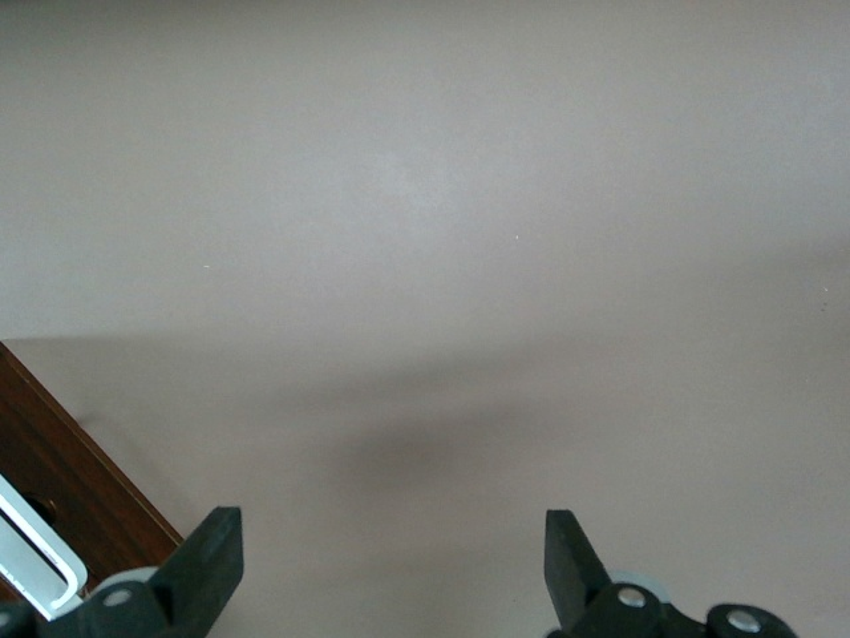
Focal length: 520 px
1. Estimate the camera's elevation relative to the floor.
It's 55.1 cm up.
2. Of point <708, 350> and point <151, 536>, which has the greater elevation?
It's point <151, 536>.
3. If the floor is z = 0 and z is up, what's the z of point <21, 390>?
Its height is 2.8 cm.
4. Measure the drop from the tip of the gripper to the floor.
I'd estimate 39.9 cm.
